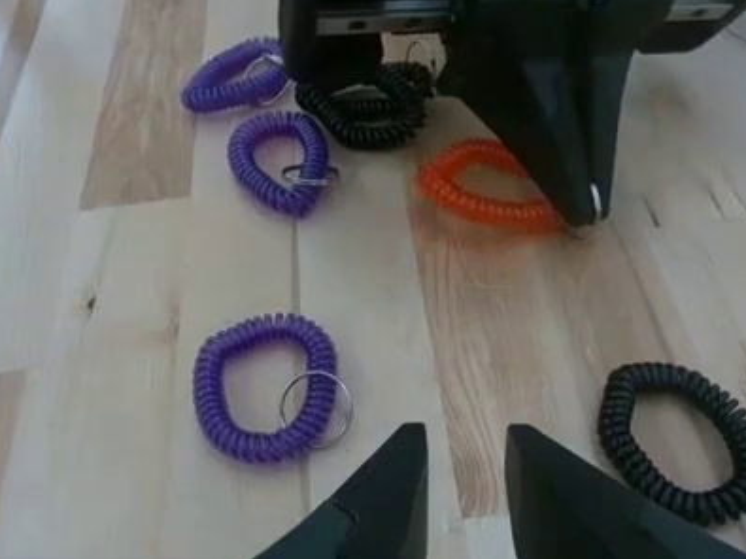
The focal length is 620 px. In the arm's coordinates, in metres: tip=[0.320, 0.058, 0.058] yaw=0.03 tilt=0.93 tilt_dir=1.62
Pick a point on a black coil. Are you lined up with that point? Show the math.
Black coil: at (711, 507)
Going straight down, the gripper lands at: (456, 548)
Gap right in the picture ≈ 0.070 m
Gap up in the picture ≈ 0.008 m
Picture right, in the arm's axes = (cos(yaw), sin(yaw)) = (cos(0.03), sin(0.03)) = (1.000, 0.030)
Picture up, in the arm's axes = (-sin(yaw), cos(yaw)) = (-0.030, 1.000)
Move = gap right · picture right + gap up · picture up = 0.070 · (1.000, 0.030) + 0.008 · (-0.030, 1.000) = (0.070, 0.010) m
New position = tip + move = (0.320, 0.058) + (0.070, 0.010) = (0.390, 0.068) m
Distance to move = √(0.070² + 0.010²) = 0.071 m
Lined up (within 0.02 m)? 0.071 ≥ 0.02, so no
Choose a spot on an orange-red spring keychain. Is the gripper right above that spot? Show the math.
Orange-red spring keychain: at (529, 216)
Going straight down, the gripper lands at: (456, 548)
Gap right in the picture ≈ 0.032 m
Gap up in the picture ≈ 0.118 m
Picture right, in the arm's axes = (cos(yaw), sin(yaw)) = (cos(0.03), sin(0.03)) = (1.000, 0.030)
Picture up, in the arm's axes = (-sin(yaw), cos(yaw)) = (-0.030, 1.000)
Move = gap right · picture right + gap up · picture up = 0.032 · (1.000, 0.030) + 0.118 · (-0.030, 1.000) = (0.028, 0.119) m
New position = tip + move = (0.320, 0.058) + (0.028, 0.119) = (0.348, 0.177) m
Distance to move = √(0.028² + 0.119²) = 0.122 m
Lined up (within 0.02 m)? 0.122 ≥ 0.02, so no
